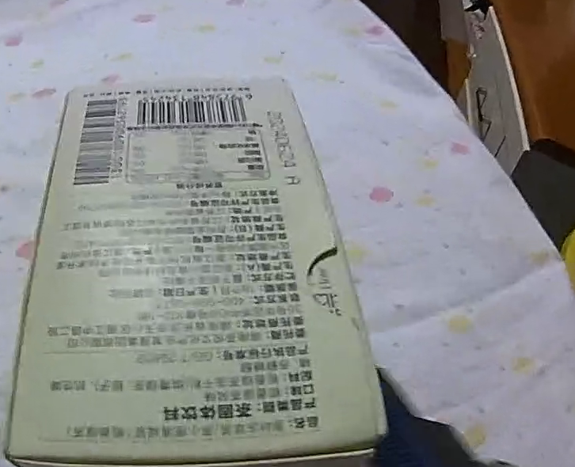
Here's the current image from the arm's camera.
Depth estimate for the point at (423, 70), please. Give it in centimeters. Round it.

~23 centimeters

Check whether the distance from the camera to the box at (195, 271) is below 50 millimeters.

nope

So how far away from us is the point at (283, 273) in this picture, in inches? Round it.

~4 inches

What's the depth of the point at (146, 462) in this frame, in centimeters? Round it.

~8 centimeters

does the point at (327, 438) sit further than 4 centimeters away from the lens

yep

